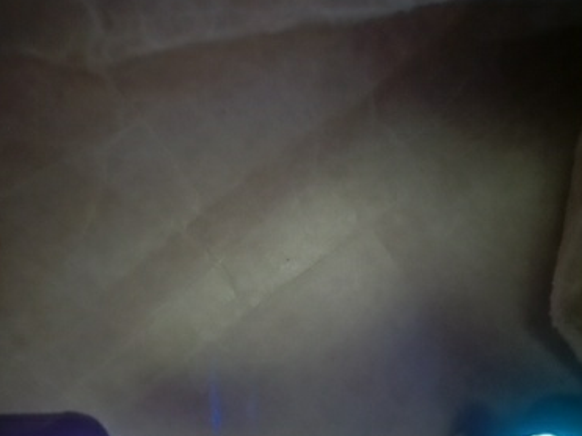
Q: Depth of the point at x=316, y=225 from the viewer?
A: 10.4 cm
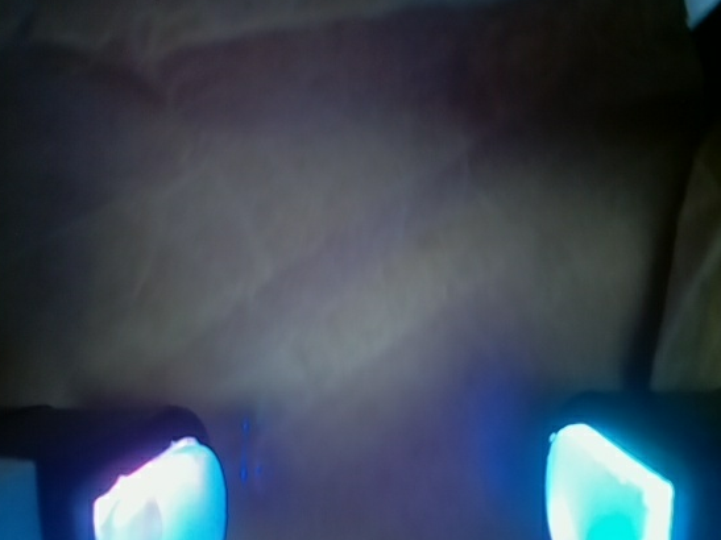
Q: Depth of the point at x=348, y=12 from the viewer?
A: 7.4 cm
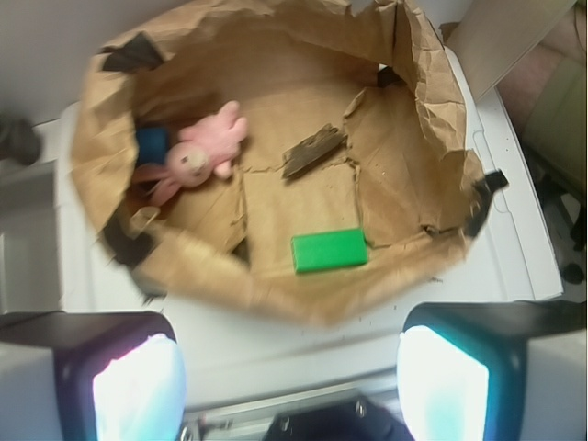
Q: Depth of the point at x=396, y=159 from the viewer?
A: 28.0 cm
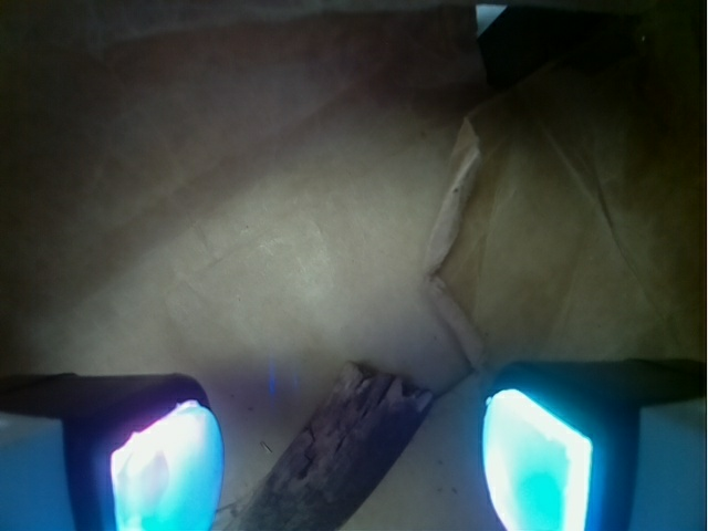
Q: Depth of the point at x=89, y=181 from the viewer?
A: 8.7 cm
